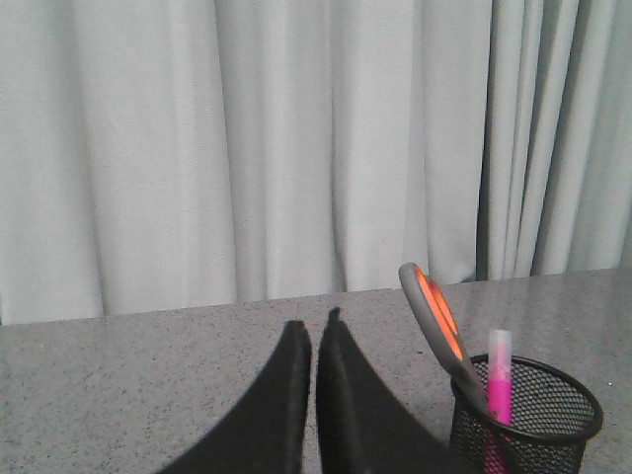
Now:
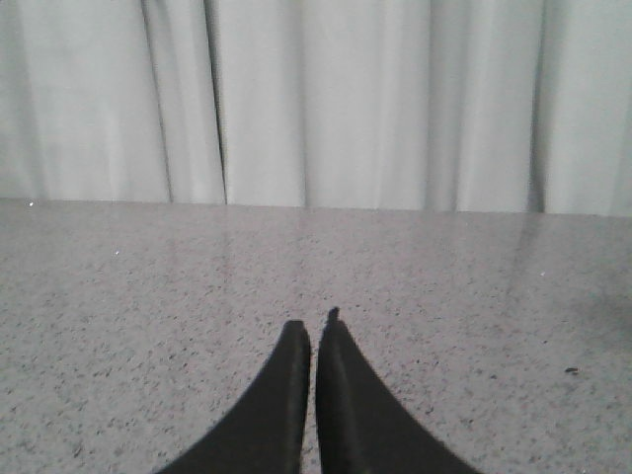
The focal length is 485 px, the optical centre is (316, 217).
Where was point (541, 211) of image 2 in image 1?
[345, 290]
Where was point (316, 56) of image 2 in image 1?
[102, 152]
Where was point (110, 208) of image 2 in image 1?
out of view
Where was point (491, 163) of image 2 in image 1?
[295, 249]
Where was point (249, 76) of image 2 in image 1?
[17, 182]
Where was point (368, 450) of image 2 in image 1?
on the gripper
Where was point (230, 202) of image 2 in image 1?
[6, 323]
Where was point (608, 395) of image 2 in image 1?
out of view
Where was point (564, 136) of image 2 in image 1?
[357, 219]
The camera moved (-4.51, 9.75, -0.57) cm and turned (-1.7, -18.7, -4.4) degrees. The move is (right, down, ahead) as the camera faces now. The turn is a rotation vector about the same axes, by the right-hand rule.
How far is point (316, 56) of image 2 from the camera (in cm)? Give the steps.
Same point in image 1: (102, 152)
Lens distortion: small
With the camera's turn undone = (102, 152) rotated by (1.7, 18.7, 4.4) degrees = (278, 134)
Parallax in y = 134 - 56 = 78 px
Pixels from centre = 134 - 217 = -83 px
Depth = (focal length × move down - pixels from centre × move ahead) / parallax = (485 × 9.75 - (-83) × (-0.57)) / 78 = (4728.75 - 47.31) / 78 = 4681.44 / 78 = 60.0 cm
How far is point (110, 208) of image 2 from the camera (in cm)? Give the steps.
Same point in image 1: out of view, so can't triangulate
Depth by eye ≈ 61.1 cm
